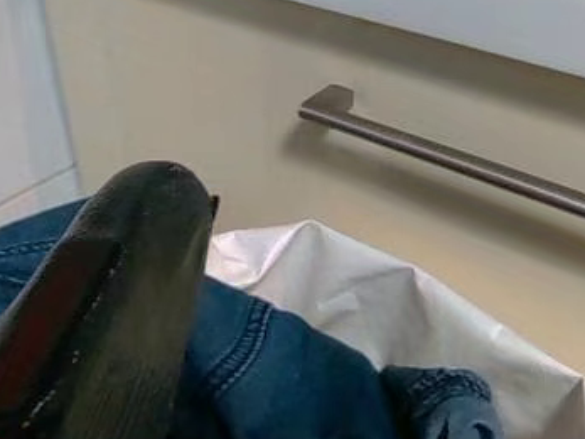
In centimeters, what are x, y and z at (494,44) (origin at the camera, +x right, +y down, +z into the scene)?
(7.6, -6.5, 24.5)

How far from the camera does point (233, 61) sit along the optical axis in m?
0.350

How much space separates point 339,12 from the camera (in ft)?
0.935

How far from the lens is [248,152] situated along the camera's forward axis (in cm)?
36.4

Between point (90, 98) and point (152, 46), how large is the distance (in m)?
0.082

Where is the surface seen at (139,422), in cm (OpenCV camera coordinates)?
(-1.6, 2.2, 7.9)

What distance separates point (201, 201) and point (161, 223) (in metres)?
0.018

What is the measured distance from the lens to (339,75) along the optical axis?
31.0cm

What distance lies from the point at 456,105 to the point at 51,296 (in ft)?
0.769

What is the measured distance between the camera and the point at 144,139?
16.87 inches

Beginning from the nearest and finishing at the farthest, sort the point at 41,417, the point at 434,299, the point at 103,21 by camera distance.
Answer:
the point at 41,417, the point at 434,299, the point at 103,21

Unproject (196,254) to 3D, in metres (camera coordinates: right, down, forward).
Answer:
(-0.013, 0.005, 0.099)

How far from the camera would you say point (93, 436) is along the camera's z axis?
0.069m

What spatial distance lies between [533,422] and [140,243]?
258mm

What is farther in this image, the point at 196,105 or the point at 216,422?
the point at 196,105

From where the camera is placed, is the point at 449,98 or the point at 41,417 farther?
the point at 449,98

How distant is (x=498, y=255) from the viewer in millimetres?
287

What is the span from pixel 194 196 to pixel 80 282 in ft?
0.104

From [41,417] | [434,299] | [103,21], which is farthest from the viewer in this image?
[103,21]

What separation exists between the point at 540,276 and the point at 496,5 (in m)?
0.111

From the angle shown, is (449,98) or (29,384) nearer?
(29,384)

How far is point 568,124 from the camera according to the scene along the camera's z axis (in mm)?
250

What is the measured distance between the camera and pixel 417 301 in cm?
32.0
